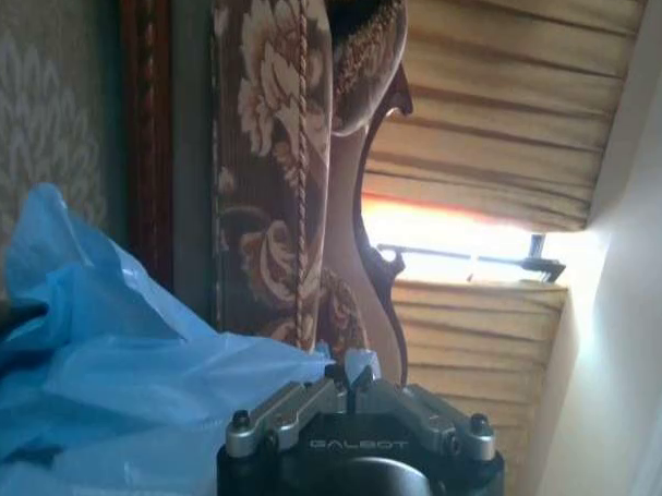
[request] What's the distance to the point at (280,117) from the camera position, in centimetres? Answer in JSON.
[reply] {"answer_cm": 62.5}
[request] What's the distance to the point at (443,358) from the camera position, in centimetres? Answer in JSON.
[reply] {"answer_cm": 269.9}
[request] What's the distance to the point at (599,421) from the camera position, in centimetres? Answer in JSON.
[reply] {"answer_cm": 224.0}
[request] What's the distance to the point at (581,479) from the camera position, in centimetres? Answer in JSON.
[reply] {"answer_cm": 234.1}
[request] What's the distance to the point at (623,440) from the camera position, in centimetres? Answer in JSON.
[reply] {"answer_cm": 207.9}
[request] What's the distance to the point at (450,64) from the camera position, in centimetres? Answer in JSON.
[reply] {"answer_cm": 221.3}
